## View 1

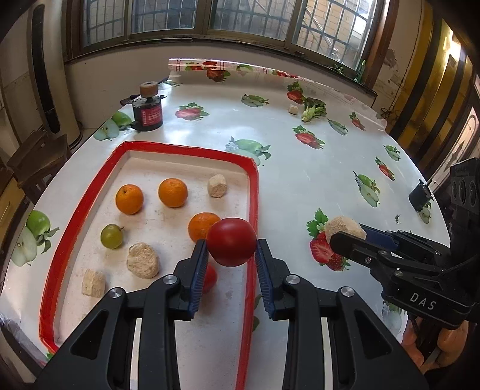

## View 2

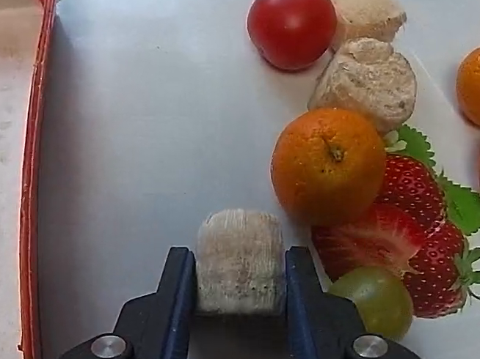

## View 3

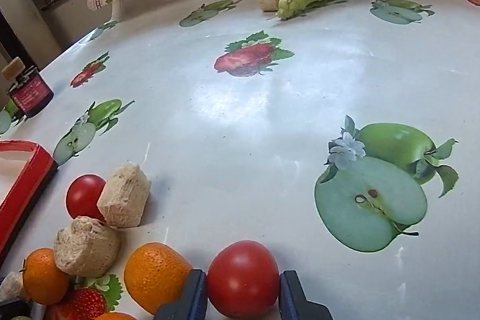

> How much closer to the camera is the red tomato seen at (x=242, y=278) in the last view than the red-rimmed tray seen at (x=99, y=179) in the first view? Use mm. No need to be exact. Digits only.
88
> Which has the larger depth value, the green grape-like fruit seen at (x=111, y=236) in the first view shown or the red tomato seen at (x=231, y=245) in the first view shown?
green grape-like fruit
